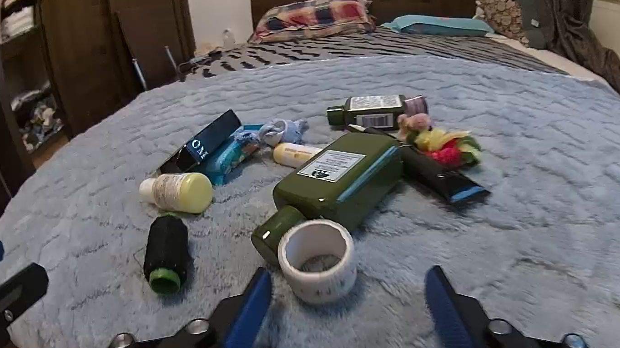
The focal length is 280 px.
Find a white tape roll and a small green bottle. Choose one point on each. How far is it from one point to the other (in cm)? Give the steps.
White tape roll: pixel (313, 239), depth: about 13.2 cm
Small green bottle: pixel (338, 187), depth: about 14.7 cm
Offset in the image plane: about 2.8 cm
Depth offset = 14.7 - 13.2 = 1.5 cm
Distance = sqrt(offset in the image plane^2 + depth offset^2) = sqrt(2.8^2 + 1.5^2) = 3.2 cm
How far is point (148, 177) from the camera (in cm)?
24.8
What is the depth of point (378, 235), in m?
0.156
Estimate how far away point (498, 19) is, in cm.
120.8
